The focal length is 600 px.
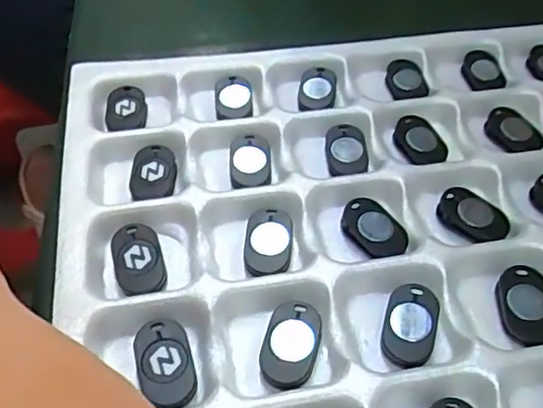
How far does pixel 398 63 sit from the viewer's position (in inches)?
11.91

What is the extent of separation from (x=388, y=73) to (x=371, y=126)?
5.0 centimetres

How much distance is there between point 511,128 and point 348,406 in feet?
0.514

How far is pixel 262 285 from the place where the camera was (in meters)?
0.215

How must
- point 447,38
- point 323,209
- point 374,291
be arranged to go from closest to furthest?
1. point 374,291
2. point 323,209
3. point 447,38

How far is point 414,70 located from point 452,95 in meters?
0.026

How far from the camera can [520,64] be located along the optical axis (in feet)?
1.040

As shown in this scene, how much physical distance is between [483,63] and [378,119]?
71 mm

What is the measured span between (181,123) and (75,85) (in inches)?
2.21

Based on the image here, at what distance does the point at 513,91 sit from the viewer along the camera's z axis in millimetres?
285

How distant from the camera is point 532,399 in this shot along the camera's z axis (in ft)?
0.632

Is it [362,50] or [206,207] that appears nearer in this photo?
[206,207]

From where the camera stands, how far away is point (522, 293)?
0.691 ft

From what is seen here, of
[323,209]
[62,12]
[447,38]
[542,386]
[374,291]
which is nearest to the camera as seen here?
[542,386]

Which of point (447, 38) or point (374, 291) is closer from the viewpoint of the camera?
point (374, 291)

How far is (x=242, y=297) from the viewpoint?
21.4 cm

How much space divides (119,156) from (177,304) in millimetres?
87

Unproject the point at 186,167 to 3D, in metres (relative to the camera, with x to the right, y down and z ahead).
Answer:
(-0.037, -0.016, 0.262)

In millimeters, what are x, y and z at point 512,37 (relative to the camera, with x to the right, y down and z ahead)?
(127, -88, 315)

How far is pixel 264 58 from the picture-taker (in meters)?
0.304

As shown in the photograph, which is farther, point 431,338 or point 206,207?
point 206,207

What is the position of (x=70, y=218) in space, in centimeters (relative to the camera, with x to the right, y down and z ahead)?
(-7.6, 0.5, 23.0)

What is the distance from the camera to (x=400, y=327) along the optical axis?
0.204m
